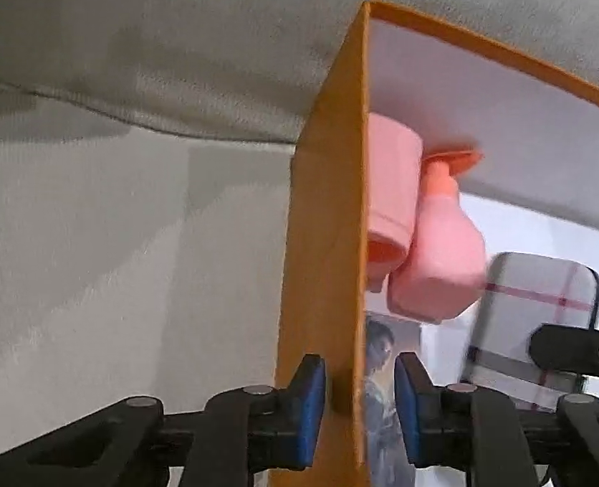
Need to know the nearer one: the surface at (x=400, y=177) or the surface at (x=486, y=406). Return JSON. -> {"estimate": "surface at (x=486, y=406)"}
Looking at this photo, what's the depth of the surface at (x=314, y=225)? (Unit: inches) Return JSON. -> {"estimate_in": 8.8}
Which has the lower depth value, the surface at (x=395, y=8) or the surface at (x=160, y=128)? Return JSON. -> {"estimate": "surface at (x=395, y=8)"}
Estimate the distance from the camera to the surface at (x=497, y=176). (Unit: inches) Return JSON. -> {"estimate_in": 12.0}
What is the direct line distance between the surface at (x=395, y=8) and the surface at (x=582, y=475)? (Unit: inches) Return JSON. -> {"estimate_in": 7.9}
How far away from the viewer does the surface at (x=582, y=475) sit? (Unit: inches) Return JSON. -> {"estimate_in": 2.8}
